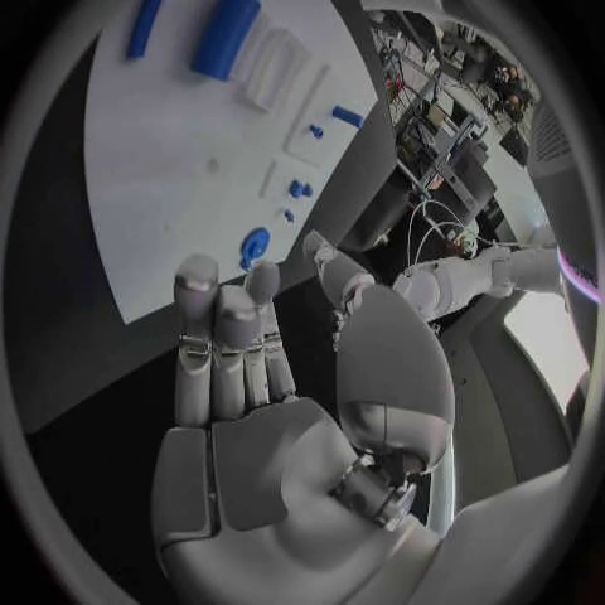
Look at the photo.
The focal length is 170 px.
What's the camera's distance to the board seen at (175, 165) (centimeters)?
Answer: 11.7 cm.
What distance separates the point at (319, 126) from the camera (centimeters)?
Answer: 19.5 cm.
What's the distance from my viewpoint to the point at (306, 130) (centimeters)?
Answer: 18.9 cm.
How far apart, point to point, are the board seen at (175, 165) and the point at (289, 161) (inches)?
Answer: 6.3 in.
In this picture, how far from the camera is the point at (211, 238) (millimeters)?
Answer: 220 mm.
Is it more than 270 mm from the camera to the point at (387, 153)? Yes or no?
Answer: Yes.
